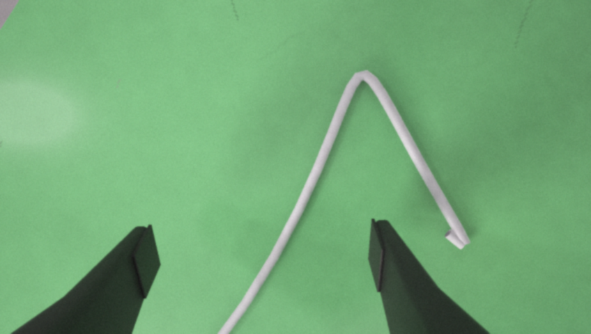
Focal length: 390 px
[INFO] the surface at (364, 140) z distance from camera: 13.1 centimetres
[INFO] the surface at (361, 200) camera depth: 13.3 centimetres
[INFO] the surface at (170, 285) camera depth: 14.7 centimetres
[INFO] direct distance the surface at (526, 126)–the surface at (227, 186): 10.1 centimetres
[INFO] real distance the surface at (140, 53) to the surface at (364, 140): 8.7 centimetres
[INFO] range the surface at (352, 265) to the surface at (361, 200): 2.3 centimetres
